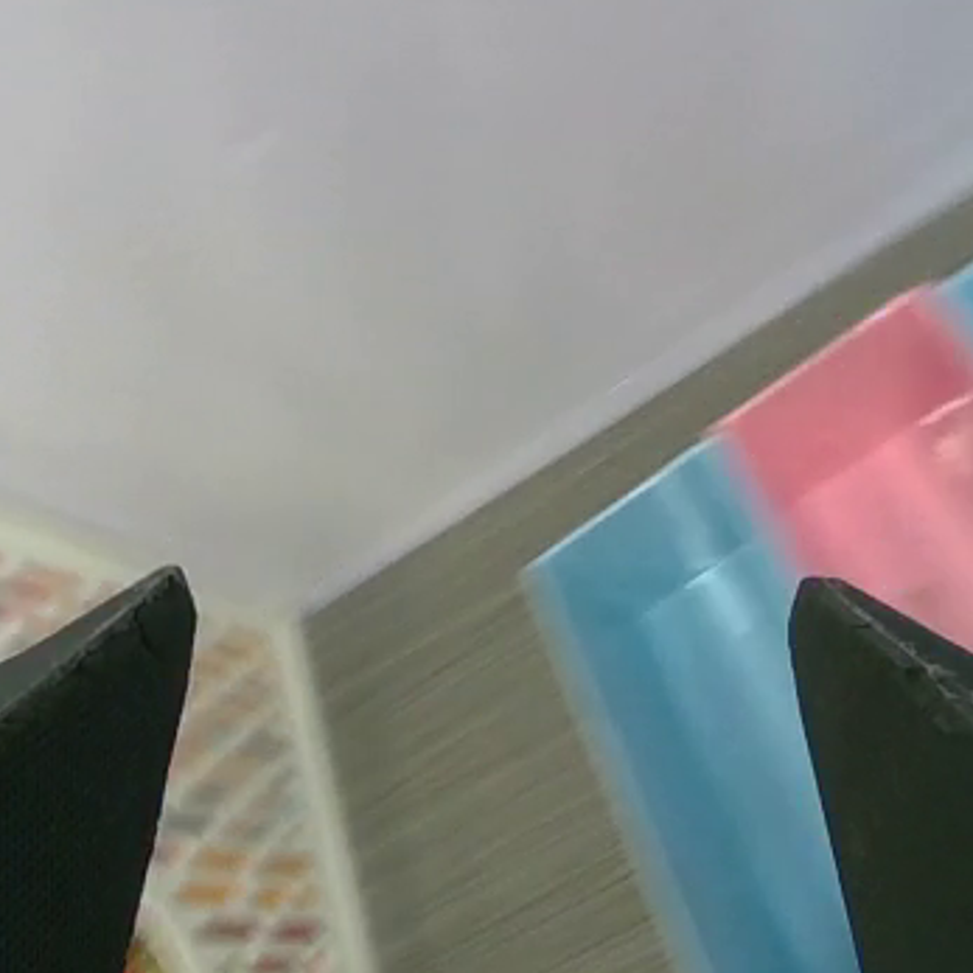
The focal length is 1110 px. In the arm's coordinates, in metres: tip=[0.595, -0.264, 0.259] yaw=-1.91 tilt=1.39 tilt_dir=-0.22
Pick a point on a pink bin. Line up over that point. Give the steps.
Pink bin: pixel (909, 483)
Going straight down, the gripper lands at: (934, 825)
Error right in the image ~ 0.012 m (as if seen from straight overhead; perspective puts the point's pixel left of the landing spot)
Error up in the image ~ 0.108 m
Image right, in the arm's axes = (cos(yaw), sin(yaw)) = (cos(-1.91), sin(-1.91)) = (-0.333, -0.943)
Image up, in the arm's axes = (-sin(yaw), cos(yaw)) = (0.943, -0.333)
Move = error right * image right + error up * image up = 0.012 * (-0.333, -0.943) + 0.108 * (0.943, -0.333) = (0.098, -0.047) m
Goal = tip + move = (0.595, -0.264) + (0.098, -0.047) = (0.693, -0.311) m
Length of the move = sqrt(0.098**2 + (-0.047)**2) = 0.109 m
Lined up before the move (within 0.02 m)? 0.109 >= 0.02, so no
